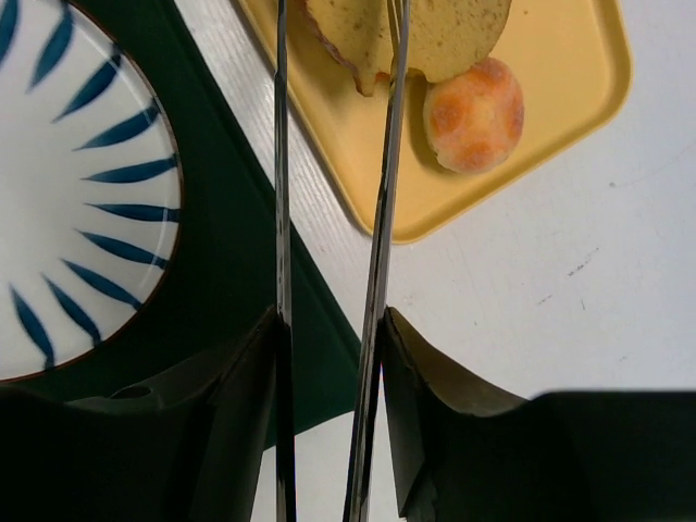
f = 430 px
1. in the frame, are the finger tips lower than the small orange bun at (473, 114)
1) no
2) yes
2
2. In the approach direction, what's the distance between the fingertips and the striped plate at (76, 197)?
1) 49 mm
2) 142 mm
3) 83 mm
3
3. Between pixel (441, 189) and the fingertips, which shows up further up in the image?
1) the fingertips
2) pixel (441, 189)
2
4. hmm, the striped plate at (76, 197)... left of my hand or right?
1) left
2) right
1
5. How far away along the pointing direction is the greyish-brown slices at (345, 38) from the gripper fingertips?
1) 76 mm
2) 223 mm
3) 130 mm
3
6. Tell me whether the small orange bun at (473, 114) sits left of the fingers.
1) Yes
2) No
2
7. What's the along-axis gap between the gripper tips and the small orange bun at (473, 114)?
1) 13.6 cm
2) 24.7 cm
1
